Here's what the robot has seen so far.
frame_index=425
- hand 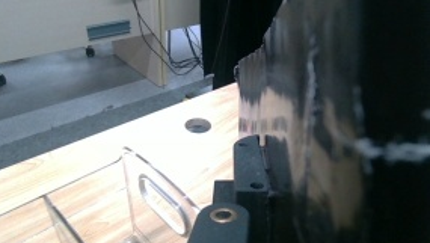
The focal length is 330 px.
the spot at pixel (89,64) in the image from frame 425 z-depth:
2.13 metres
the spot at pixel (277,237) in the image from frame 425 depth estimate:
0.08 metres
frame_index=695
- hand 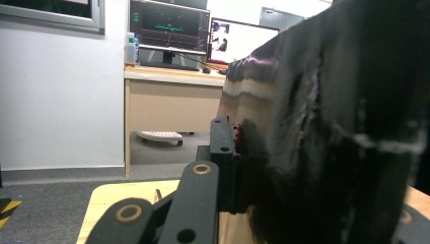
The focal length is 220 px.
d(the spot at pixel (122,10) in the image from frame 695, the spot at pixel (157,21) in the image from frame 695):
0.47 metres
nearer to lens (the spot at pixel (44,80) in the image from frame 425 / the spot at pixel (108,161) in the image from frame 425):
The spot at pixel (108,161) in the image from frame 425
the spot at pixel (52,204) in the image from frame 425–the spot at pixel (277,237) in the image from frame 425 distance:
0.26 metres
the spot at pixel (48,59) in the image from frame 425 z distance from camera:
2.13 metres
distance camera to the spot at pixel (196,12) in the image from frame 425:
1.90 metres
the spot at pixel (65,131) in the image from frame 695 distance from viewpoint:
1.34 metres
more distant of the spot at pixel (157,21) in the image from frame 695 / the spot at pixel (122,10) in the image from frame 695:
The spot at pixel (157,21) in the image from frame 695
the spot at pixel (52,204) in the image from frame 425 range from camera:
0.29 metres
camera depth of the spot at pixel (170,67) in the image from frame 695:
1.66 metres
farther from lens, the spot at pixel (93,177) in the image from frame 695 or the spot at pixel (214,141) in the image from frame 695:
The spot at pixel (93,177) in the image from frame 695
